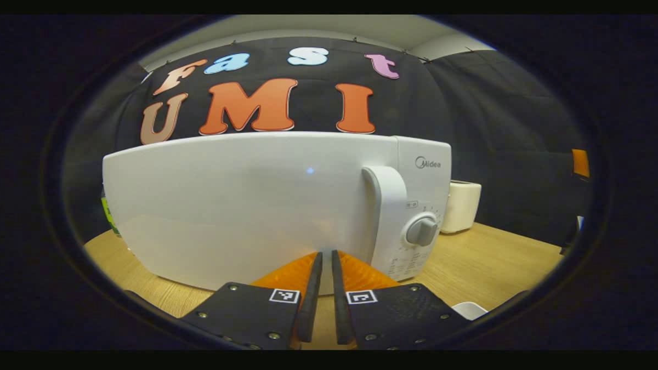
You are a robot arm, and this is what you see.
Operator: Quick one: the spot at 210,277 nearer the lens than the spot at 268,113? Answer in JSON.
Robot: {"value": true}
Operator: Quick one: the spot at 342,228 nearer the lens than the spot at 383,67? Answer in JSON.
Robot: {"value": true}
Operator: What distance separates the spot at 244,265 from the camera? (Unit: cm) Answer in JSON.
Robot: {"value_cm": 14.6}
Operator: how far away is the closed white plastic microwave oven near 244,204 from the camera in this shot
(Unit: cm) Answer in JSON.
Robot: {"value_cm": 13.4}
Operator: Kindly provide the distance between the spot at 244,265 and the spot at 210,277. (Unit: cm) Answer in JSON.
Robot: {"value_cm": 6.2}
